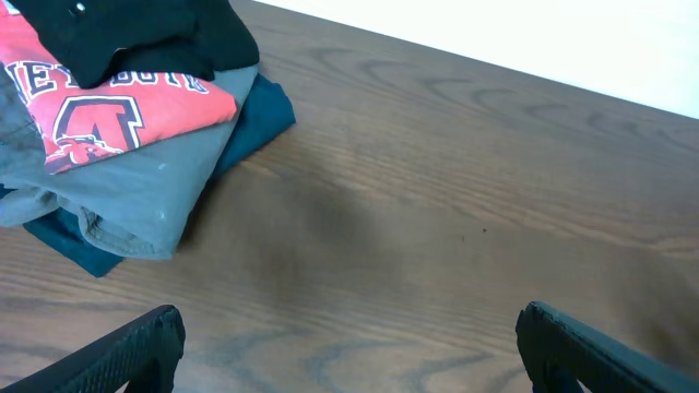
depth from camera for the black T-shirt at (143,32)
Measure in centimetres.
~30.7 centimetres
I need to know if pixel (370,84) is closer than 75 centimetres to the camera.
yes
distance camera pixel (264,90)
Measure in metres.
~0.467 metres
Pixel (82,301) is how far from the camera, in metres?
~0.355 metres
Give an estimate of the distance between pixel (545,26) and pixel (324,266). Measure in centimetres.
~55.4 centimetres
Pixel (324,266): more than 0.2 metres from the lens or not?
yes
